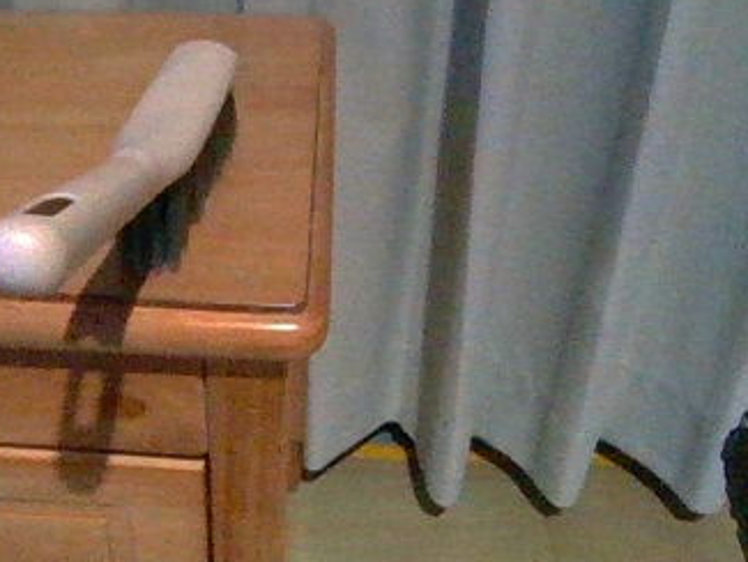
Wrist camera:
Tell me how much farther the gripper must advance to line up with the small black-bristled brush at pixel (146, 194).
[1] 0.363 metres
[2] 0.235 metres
[2]
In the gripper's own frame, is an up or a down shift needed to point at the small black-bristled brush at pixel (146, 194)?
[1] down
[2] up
[1]
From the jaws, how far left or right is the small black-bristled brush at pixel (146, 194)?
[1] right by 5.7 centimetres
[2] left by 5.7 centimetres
[2]
